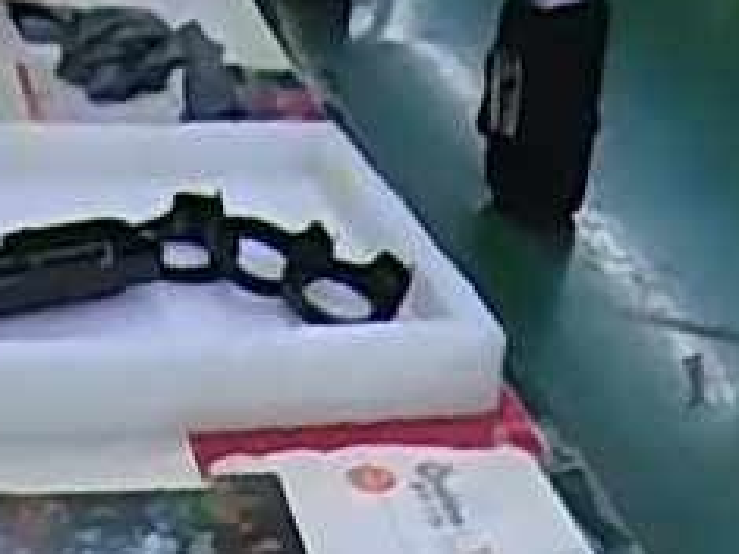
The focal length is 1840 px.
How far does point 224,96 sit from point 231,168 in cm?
15.9

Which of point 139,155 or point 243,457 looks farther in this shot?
point 139,155

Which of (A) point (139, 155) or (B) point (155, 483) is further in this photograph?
(A) point (139, 155)

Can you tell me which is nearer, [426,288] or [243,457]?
[243,457]

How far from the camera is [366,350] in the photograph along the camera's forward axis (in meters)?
0.908

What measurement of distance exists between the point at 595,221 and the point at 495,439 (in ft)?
1.123

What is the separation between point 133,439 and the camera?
0.863m

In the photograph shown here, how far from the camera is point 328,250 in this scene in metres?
0.995

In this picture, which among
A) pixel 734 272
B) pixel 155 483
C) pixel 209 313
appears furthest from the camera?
pixel 734 272

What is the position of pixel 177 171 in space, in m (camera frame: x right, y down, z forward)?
(-0.112, -0.062, 1.079)

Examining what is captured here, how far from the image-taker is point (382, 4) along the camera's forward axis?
2.862 m

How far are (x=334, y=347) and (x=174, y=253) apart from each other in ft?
0.389

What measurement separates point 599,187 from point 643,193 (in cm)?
2.9

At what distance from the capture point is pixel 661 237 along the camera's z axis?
120.6cm

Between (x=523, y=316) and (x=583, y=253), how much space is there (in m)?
0.056

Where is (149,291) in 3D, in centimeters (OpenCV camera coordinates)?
(-11.4, 0.7, 95.3)

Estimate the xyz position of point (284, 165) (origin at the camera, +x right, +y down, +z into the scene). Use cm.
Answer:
(-5.1, -6.7, 110.2)

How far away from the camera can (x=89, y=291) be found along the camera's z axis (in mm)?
948

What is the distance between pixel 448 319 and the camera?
0.929 metres

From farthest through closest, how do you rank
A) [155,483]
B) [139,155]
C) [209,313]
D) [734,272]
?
[734,272] → [139,155] → [209,313] → [155,483]

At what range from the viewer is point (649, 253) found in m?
1.204

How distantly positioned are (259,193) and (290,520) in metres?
0.289

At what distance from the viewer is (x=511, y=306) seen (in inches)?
47.54
